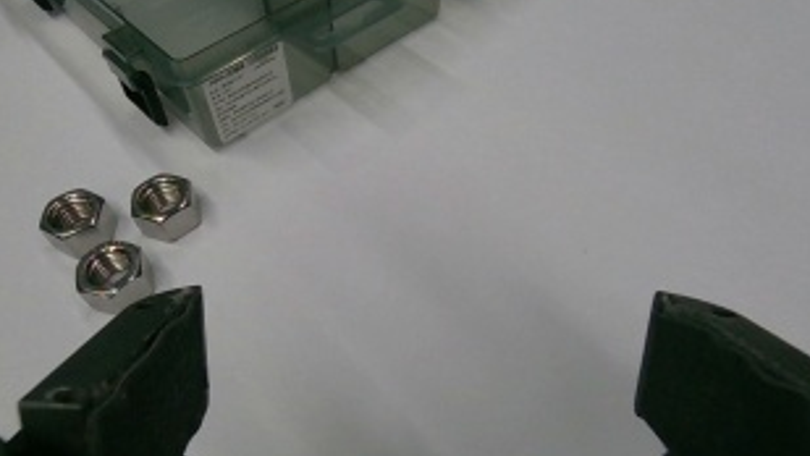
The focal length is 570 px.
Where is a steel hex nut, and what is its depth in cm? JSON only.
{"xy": [163, 197], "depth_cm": 20.3}
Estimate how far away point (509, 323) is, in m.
0.171
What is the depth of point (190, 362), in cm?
8.6
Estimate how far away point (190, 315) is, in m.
0.086
